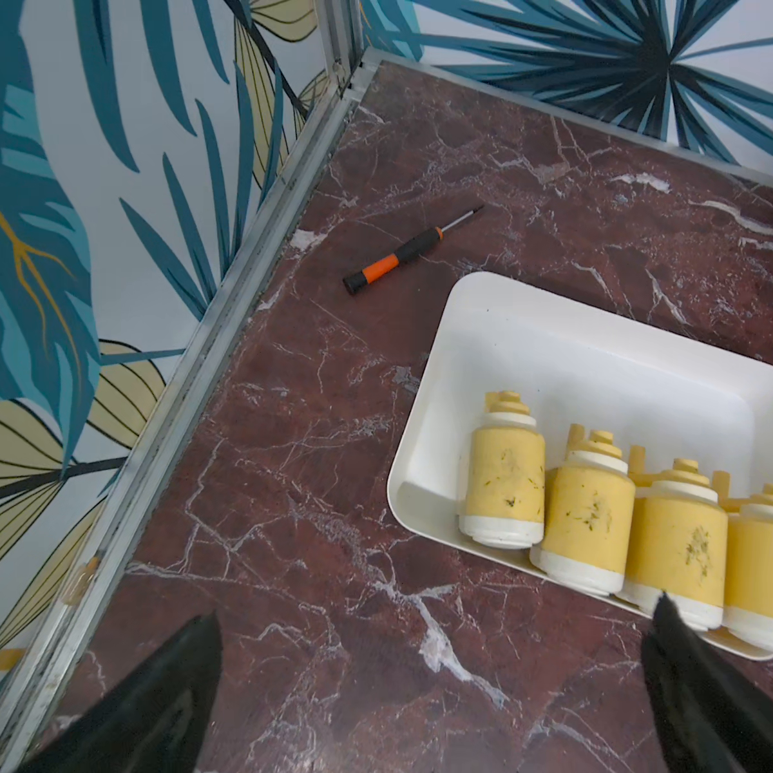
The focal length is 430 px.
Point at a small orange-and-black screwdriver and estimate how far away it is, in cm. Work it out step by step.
Pixel: (415, 248)
Endpoints: (346, 287), (480, 209)
Size in pixels = √((480 - 346)² + (287 - 209)²) = 155 px
Actual size ≈ 13.8 cm
Distance from the camera = focal length × actual size / size in pixels = 430 × 13.8 / 155 = 38.3 cm
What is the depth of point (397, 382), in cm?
34.9
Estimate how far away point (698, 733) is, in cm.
7.8
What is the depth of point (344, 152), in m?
0.411
